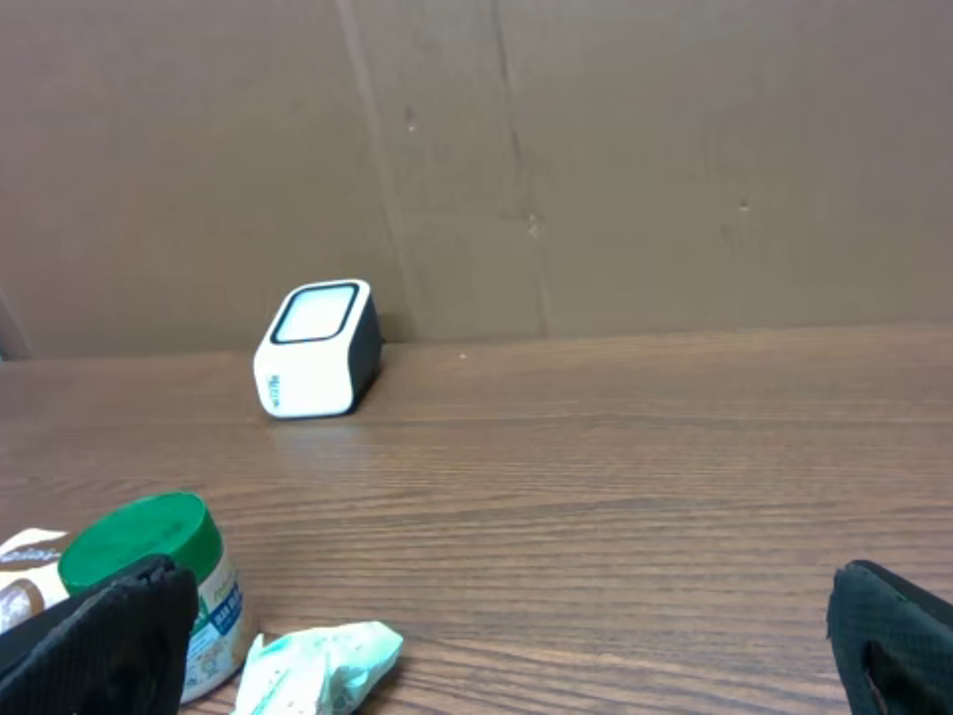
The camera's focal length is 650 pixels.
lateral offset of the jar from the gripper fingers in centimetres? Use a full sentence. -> The side-to-side move that centers the gripper on the jar is 17.8 centimetres to the left.
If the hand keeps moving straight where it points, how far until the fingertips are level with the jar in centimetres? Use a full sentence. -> For the fingertips to be even with the jar, the arm must advance 17.6 centimetres.
